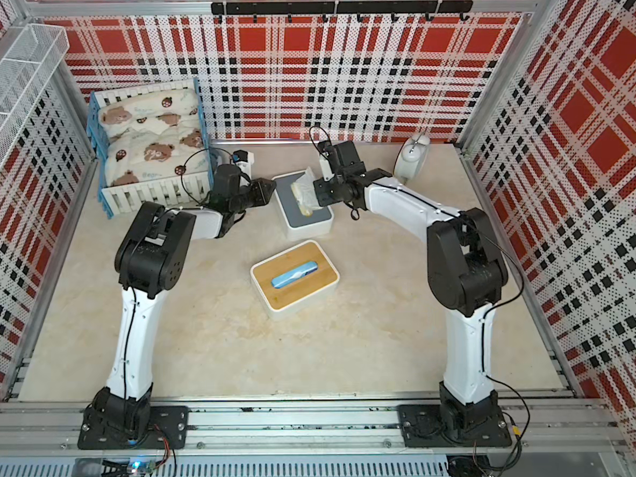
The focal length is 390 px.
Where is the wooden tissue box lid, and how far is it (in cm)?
(283, 278), 89.8 cm
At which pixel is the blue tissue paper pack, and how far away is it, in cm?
(284, 279), 89.7 cm
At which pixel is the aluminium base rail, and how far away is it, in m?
(233, 446), 0.743 m
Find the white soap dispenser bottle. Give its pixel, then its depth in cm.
(412, 157), 105.2 cm
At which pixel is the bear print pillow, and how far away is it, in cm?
(158, 135), 114.5 cm
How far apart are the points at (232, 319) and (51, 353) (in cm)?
39.2
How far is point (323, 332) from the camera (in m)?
0.87
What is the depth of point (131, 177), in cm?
106.5
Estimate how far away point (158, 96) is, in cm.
109.0
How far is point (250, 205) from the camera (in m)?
0.96
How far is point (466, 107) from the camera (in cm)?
117.9
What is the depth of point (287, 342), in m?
0.86
